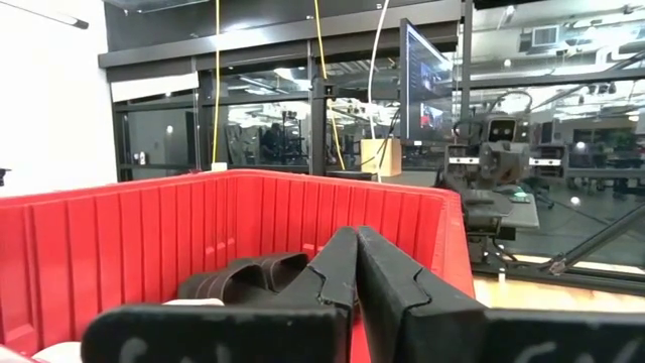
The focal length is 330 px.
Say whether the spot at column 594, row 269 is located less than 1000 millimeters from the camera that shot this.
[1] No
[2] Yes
[2]
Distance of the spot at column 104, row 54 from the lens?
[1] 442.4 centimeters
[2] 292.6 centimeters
[1]
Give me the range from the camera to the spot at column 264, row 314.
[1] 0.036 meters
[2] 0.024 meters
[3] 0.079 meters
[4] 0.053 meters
[1]
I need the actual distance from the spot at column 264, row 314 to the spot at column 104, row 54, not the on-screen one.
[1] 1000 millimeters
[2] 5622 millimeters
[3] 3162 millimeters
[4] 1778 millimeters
[2]
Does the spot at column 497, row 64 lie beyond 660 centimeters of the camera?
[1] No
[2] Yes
[1]
